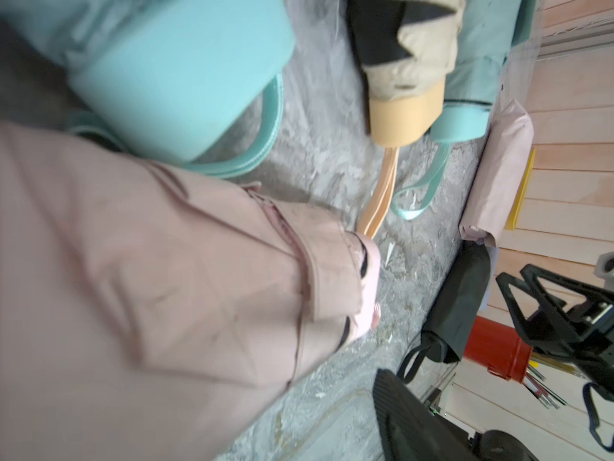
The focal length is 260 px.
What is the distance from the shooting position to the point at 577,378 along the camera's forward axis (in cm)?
58.0

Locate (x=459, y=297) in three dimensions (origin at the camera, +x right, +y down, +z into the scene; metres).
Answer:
(0.195, 0.081, 0.353)

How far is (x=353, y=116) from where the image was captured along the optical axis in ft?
0.453

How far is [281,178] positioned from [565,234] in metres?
0.776

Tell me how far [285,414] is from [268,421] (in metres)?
0.014

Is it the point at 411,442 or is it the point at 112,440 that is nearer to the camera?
the point at 112,440

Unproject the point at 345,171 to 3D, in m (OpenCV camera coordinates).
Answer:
(0.020, -0.030, 0.143)

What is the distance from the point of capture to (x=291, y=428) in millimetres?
151

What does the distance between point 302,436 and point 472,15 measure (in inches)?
10.50

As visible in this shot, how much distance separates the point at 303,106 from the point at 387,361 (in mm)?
240

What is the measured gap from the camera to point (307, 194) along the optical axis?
123 millimetres

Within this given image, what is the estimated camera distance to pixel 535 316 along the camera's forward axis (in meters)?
0.354

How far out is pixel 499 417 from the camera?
649 mm

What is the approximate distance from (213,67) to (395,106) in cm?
10.0

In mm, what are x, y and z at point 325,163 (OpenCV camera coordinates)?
(8, -31, 129)

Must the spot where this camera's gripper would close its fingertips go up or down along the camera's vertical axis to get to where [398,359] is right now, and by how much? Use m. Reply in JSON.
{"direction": "down", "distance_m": 0.078}

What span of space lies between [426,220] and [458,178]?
97mm

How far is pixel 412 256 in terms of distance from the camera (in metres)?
0.254

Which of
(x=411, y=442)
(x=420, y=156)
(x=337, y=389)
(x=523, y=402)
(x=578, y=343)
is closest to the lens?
(x=411, y=442)

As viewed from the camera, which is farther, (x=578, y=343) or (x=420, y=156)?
(x=578, y=343)

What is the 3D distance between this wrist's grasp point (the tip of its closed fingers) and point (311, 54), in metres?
0.121

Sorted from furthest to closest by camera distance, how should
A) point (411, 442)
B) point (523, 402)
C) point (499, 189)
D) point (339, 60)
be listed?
point (523, 402) → point (499, 189) → point (339, 60) → point (411, 442)

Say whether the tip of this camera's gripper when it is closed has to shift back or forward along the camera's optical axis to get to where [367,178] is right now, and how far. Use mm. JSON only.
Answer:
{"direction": "forward", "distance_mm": 68}

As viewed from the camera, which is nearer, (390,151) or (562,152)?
(390,151)

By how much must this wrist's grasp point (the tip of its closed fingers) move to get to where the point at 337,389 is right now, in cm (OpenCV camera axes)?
(3.0, 5.6, 9.5)

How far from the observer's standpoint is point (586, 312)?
0.303 meters

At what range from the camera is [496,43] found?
6.97 inches
